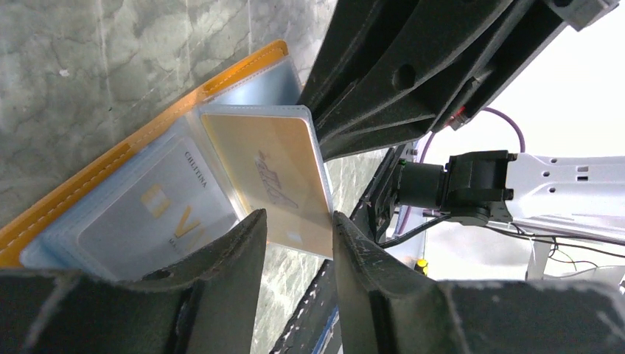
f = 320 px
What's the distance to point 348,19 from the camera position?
Roughly 0.116 m from the viewpoint.
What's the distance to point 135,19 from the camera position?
Roughly 0.113 m from the viewpoint.
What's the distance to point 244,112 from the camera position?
Roughly 0.127 m from the viewpoint.
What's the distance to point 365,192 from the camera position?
Roughly 0.373 m from the viewpoint.
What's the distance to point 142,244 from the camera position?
Roughly 0.114 m from the viewpoint.
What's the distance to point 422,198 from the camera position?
Roughly 0.420 m from the viewpoint.
